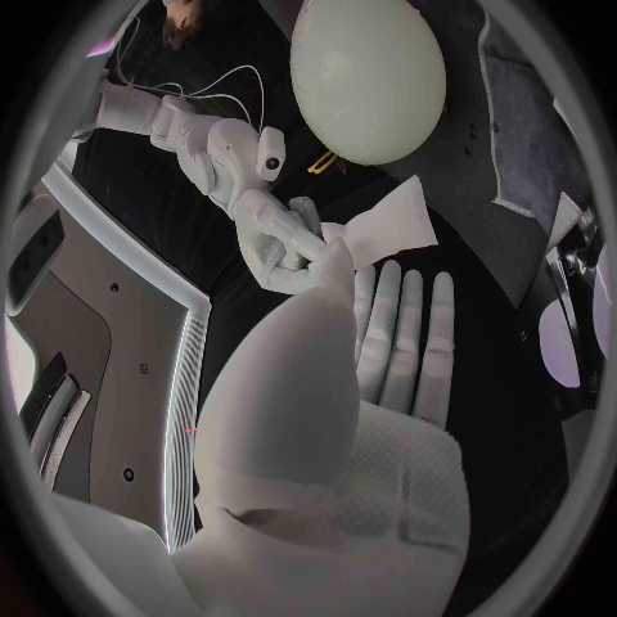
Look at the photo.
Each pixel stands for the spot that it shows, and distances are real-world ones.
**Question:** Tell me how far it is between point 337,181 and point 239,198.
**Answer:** 0.84 m

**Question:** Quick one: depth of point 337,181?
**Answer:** 0.85 m

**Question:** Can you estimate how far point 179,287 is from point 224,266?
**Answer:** 0.44 m

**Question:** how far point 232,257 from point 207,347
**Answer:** 0.61 m

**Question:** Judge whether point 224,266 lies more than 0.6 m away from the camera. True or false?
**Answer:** true

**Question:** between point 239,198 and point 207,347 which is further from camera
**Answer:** point 207,347

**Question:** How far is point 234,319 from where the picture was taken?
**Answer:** 1.12 m

